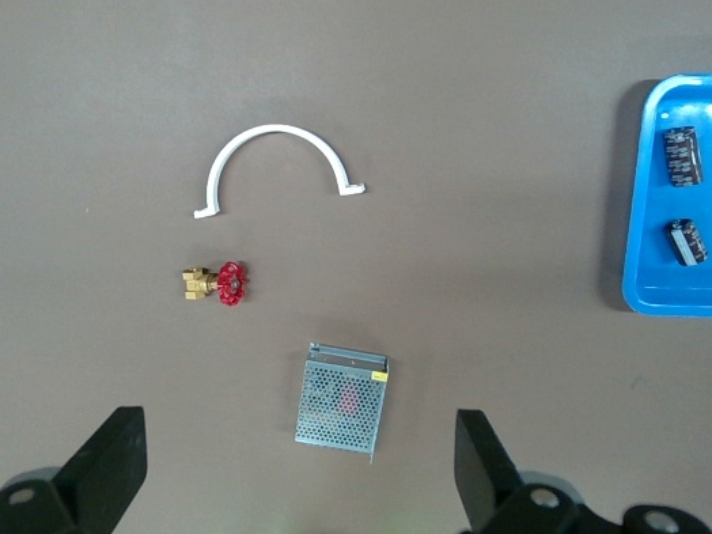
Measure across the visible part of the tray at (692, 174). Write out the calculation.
Real size ≈ 26.3 cm
Edges: (692, 75), (692, 315)
Apparent size = 315 - 75 = 240 px
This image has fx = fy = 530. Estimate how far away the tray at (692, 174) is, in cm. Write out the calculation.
Distance = focal length × real size / apparent size = 530 × 26.3 / 240 = 58.1 cm
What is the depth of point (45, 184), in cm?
63.9
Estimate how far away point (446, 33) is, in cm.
57.6
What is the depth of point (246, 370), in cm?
67.1
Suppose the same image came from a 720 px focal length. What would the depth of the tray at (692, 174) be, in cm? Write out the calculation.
Distance = focal length × real size / apparent size = 720 × 26.3 / 240 = 78.9 cm
